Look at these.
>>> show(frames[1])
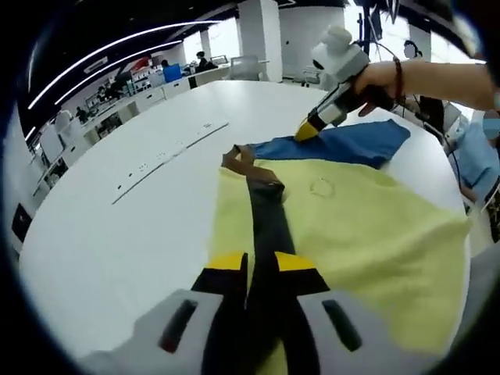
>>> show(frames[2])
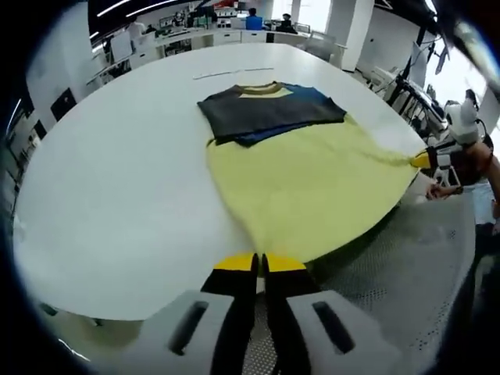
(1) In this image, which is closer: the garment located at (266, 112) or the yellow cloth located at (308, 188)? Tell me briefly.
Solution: The yellow cloth, by the look of it.
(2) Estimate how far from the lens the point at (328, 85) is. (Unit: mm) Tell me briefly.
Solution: Maybe 479 millimeters.
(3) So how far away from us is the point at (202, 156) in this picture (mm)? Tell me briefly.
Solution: Roughly 259 millimeters.
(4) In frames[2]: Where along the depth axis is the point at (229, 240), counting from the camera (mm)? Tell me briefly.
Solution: Approximately 190 millimeters.
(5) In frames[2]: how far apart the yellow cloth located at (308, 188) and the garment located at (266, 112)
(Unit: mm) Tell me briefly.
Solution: They're about 190 millimeters apart.
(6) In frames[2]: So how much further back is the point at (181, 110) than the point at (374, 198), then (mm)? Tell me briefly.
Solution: Approximately 136 millimeters.
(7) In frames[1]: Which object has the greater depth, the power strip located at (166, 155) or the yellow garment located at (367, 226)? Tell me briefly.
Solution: That would be the power strip.
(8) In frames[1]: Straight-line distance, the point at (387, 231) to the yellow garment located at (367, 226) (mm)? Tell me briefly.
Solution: They're about 27 millimeters apart.
